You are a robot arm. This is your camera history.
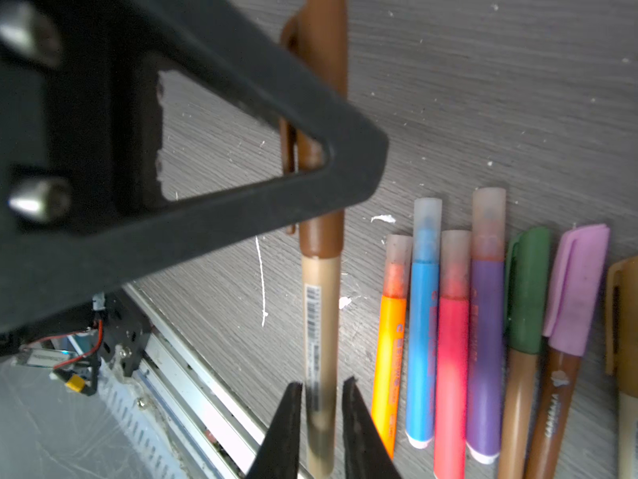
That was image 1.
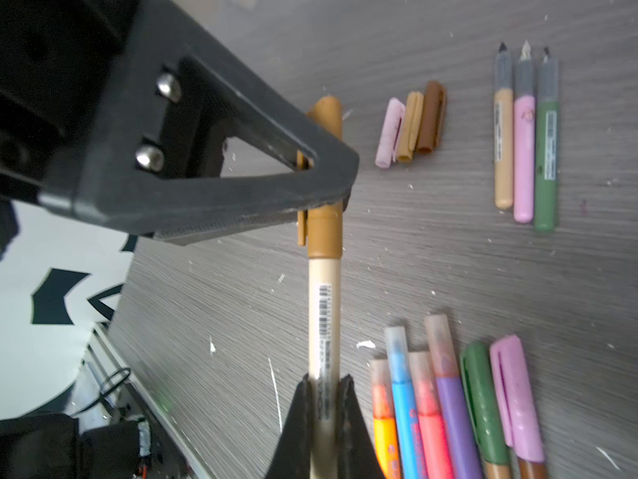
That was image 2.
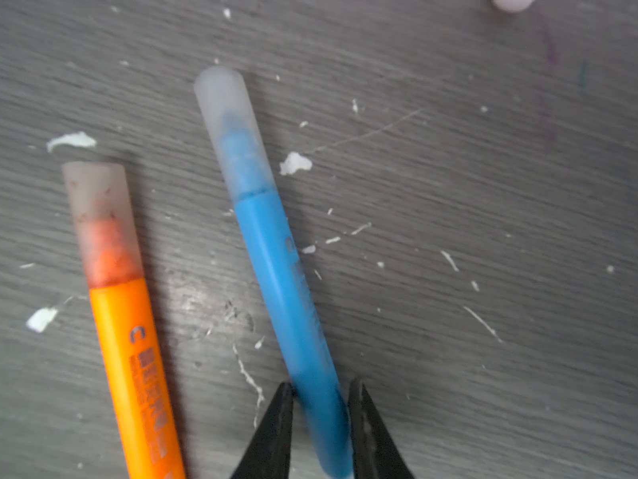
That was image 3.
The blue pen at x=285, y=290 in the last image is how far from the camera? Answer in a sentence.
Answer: That's 8.4 cm.
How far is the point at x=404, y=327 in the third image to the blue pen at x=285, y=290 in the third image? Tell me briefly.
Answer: Straight line: 4.9 cm.
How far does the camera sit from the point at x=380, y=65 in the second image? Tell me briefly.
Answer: Somewhere near 27.4 cm.
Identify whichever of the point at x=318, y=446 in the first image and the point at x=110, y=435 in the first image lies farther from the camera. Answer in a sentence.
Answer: The point at x=110, y=435 in the first image, it's more distant.
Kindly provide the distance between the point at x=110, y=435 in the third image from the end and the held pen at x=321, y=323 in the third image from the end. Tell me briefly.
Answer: roughly 36.5 cm
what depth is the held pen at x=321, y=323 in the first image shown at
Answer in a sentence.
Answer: That's 8.0 cm.
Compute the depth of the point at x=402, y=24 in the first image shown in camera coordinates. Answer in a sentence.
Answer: It's roughly 17.4 cm from the lens.
